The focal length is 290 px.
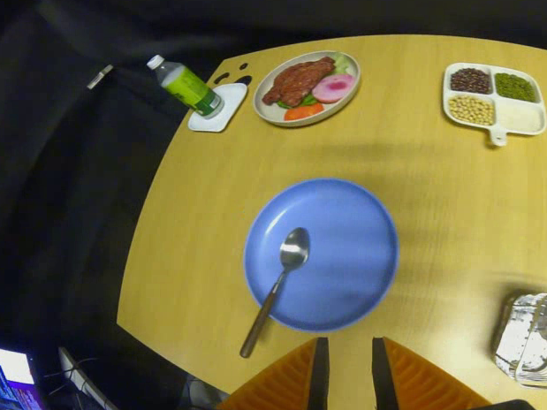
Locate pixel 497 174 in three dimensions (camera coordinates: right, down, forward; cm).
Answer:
(28.0, -5.4, 28.8)

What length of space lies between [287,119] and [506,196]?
37.5cm

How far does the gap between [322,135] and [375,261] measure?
0.813 ft

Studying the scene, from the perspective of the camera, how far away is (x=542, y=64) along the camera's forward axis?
29.9 cm

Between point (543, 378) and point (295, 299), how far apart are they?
1.083ft

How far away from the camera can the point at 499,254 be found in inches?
9.95

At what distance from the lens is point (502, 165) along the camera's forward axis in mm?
288

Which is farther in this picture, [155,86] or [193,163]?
[155,86]

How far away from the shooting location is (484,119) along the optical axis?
0.313 m

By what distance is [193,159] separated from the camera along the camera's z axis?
0.591 metres

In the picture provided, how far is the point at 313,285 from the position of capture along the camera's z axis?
34.9 centimetres

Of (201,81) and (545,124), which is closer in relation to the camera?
(545,124)

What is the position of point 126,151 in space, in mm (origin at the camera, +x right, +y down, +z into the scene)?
(-506, -211, 877)

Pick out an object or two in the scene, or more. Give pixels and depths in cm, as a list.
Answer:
- white coaster [219,109]: 59.9 cm
- spoon [277,286]: 35.5 cm
- bottle [186,86]: 52.2 cm
- blue plate [344,256]: 34.4 cm

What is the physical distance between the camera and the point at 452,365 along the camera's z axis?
22.9 cm

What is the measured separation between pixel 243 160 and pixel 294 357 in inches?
17.15

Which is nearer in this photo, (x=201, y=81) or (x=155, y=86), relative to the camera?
(x=201, y=81)

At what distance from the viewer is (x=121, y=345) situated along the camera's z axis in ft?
2.980
